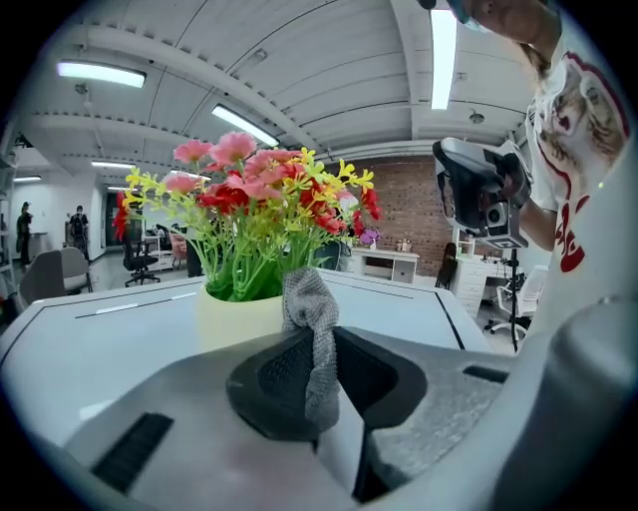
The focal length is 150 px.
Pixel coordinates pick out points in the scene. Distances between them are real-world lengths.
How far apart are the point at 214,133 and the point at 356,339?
13.090ft

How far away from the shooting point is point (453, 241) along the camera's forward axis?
6.960ft

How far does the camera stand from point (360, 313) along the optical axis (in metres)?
0.248

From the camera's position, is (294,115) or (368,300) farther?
(294,115)

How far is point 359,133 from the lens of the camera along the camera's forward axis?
2.393 metres

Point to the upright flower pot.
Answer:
(240, 317)

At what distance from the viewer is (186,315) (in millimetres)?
178

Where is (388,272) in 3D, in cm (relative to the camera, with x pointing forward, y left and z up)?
(249.9, -117.8, -34.4)

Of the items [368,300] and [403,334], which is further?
[368,300]

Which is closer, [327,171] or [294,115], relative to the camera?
[294,115]

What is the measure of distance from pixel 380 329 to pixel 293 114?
307.6 cm

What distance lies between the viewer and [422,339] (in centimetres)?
17.0

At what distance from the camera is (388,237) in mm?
2701

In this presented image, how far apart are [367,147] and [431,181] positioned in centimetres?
130.8

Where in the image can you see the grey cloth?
(311, 298)

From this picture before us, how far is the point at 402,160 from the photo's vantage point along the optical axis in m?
2.404

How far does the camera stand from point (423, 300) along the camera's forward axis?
0.300m

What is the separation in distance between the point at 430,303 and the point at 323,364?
1.019 feet

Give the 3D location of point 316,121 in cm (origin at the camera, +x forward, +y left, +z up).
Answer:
(216.1, 7.8, 233.4)
